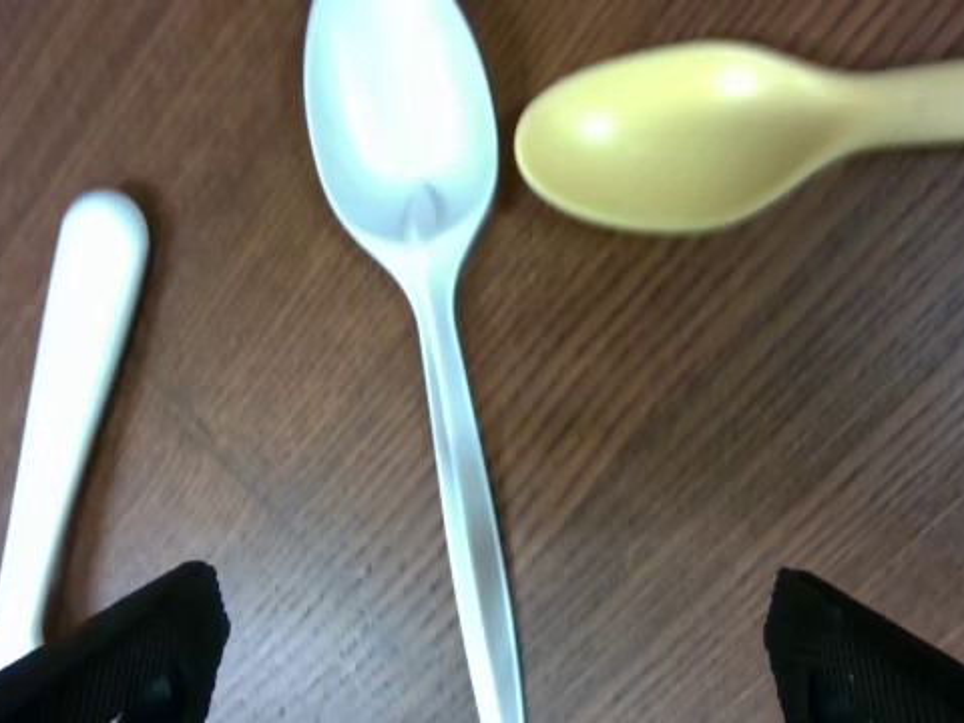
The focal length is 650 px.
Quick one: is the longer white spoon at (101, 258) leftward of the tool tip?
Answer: yes
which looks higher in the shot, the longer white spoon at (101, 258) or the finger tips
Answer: the longer white spoon at (101, 258)
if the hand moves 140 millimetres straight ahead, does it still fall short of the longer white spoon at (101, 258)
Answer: no
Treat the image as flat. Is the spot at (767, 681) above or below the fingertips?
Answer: below
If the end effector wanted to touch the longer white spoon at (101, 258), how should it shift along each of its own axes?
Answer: left by 91 millimetres; up by 31 millimetres; forward by 72 millimetres
